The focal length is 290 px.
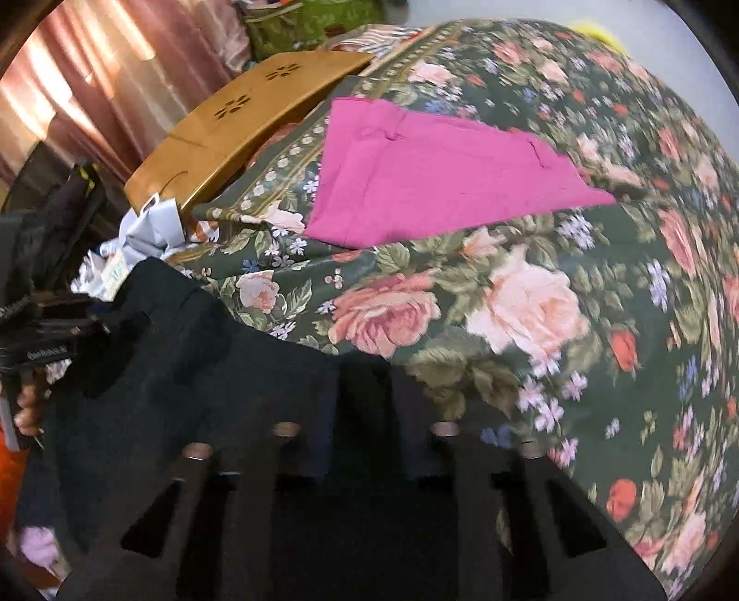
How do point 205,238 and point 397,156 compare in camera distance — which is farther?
point 205,238

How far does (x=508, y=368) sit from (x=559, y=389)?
0.087ft

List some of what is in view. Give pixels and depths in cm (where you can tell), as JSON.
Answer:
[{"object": "pants", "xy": [185, 370]}, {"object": "bedspread", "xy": [531, 301], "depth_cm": 11.6}, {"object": "folded pink garment", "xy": [425, 171], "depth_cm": 21.6}]

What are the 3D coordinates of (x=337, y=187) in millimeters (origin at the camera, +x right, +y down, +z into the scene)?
(-21, -103, 230)

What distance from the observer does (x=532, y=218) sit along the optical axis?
145mm

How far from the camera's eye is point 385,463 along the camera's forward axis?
0.09 meters

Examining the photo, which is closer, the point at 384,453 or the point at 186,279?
the point at 384,453

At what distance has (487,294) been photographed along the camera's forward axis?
126mm

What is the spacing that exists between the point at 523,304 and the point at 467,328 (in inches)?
1.18

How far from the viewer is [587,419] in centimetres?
9.1

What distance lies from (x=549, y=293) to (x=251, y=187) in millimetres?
263

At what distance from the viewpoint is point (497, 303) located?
12.2cm

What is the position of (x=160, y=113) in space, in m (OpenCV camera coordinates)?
(-0.933, -0.897, 0.841)

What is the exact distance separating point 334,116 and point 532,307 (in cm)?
25.9

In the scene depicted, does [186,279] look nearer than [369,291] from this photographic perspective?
No

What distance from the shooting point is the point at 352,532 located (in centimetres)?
7.5

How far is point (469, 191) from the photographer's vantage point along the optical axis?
0.21 m

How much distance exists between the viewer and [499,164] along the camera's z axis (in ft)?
0.70
